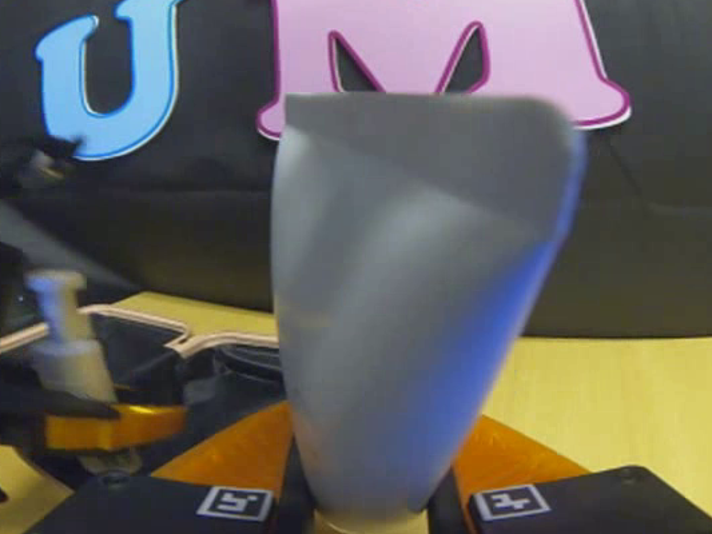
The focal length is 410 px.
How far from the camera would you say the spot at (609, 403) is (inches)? About 12 in
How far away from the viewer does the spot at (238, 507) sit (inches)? About 3 in
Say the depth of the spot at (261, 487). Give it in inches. About 3 in
